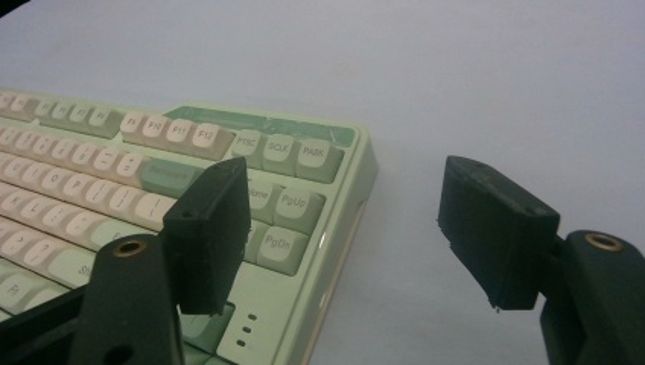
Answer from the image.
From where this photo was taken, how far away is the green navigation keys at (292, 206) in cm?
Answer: That's 14.6 cm.
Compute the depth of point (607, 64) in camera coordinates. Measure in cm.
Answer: That's 21.0 cm.
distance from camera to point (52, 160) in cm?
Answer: Somewhere near 20.2 cm.
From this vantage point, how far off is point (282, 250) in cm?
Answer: Looks like 13.8 cm.
